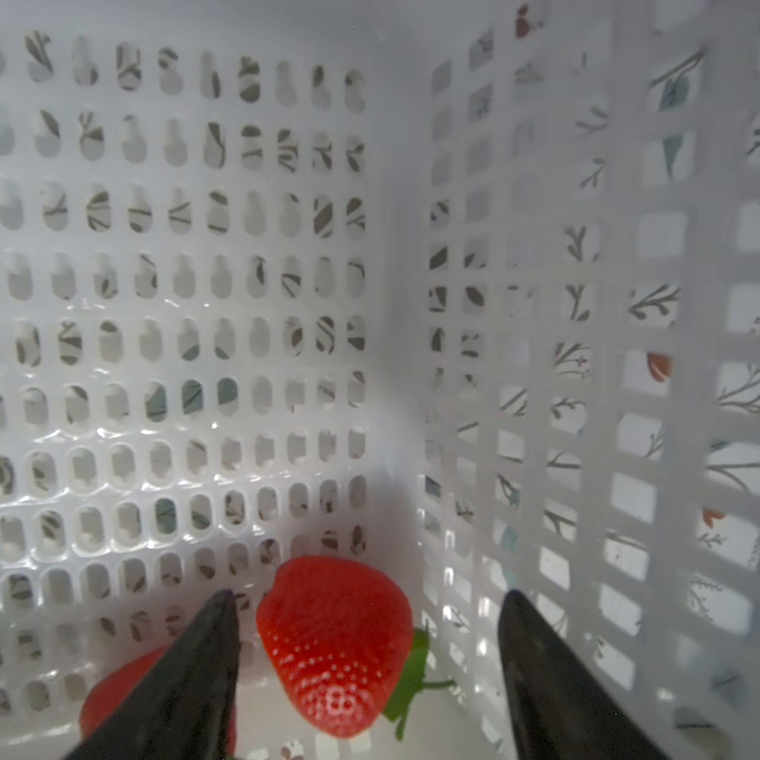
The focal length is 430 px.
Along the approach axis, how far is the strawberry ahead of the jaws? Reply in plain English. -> Counting only the direction the gripper points, the strawberry is ahead of the jaw tips by 9 millimeters.
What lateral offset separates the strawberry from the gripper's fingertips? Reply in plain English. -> To line the gripper up with the strawberry, it needs to move 11 millimeters to the left.
